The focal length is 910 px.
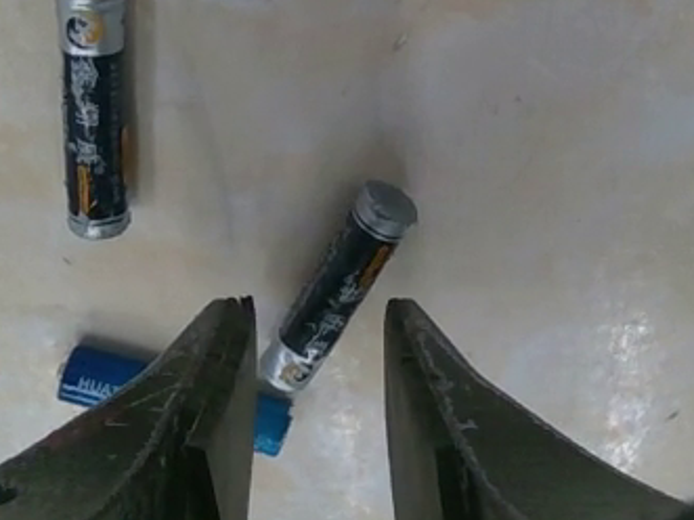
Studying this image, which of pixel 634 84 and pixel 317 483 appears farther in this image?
pixel 317 483

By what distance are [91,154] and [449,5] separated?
0.191 ft

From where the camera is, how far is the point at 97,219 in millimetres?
144

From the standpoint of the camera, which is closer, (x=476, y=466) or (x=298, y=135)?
(x=476, y=466)

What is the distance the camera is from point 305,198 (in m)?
0.151

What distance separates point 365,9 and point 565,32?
30mm

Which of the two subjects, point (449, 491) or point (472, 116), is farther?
point (472, 116)

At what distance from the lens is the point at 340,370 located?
0.570 ft

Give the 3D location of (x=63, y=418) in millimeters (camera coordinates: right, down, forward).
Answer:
(-57, 32, 185)

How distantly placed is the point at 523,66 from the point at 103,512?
94 millimetres

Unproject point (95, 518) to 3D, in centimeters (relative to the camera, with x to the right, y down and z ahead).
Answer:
(-1.7, 1.8, 6.3)

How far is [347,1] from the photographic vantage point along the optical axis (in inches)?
5.12

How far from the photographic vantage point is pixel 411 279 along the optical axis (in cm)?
16.0

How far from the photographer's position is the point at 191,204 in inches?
6.01

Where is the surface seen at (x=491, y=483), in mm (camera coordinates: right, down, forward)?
(12, 18, 77)

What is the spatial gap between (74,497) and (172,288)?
0.305ft

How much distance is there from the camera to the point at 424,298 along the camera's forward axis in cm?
16.3

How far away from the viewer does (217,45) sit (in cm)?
13.5

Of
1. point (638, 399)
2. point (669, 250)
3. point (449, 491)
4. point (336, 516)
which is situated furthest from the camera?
point (336, 516)

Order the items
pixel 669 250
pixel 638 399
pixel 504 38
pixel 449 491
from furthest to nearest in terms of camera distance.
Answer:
1. pixel 638 399
2. pixel 669 250
3. pixel 504 38
4. pixel 449 491

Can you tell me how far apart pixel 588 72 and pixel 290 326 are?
67mm

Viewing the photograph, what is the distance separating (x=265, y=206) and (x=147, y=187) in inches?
0.78

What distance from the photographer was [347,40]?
134 millimetres
